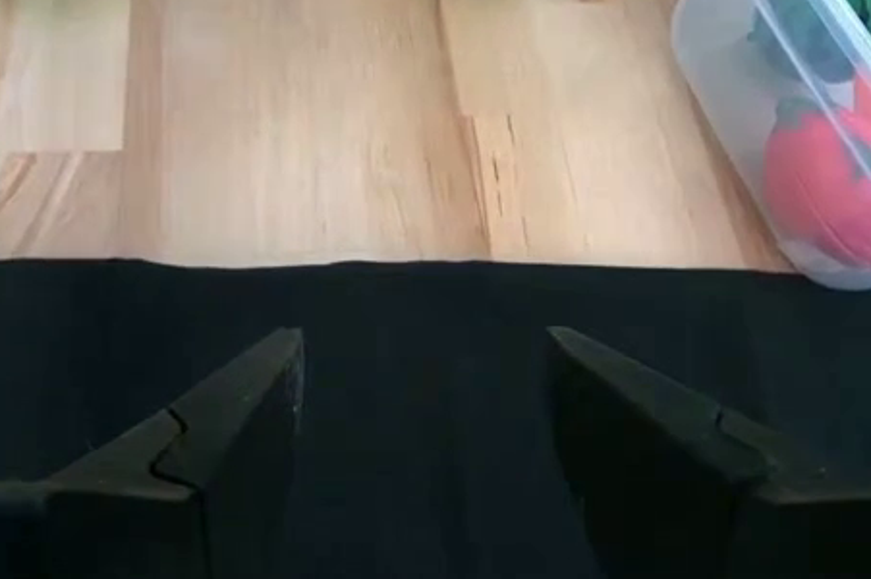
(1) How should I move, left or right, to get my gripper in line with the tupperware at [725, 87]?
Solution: right
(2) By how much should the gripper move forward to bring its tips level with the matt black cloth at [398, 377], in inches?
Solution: 3.4 inches
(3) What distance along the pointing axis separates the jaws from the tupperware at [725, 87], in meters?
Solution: 0.180 meters
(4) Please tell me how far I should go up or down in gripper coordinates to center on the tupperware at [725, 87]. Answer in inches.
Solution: 1.0 inches up
